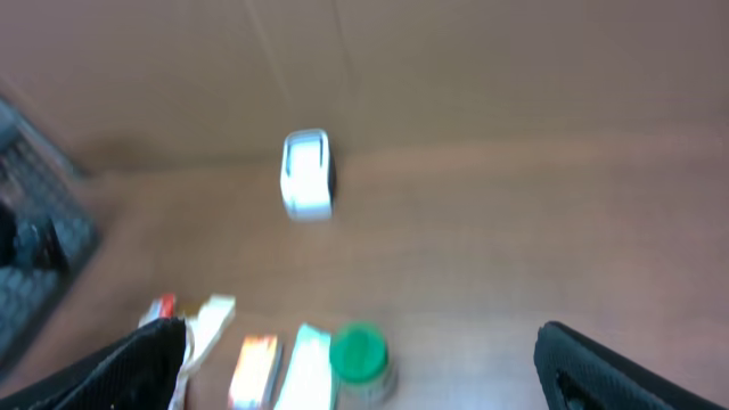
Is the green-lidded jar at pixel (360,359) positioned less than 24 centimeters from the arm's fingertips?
No
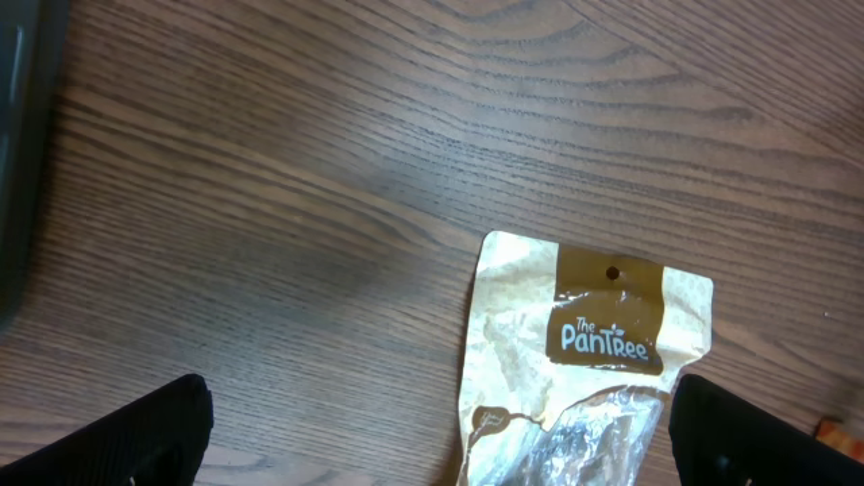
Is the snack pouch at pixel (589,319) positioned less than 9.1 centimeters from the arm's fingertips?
No
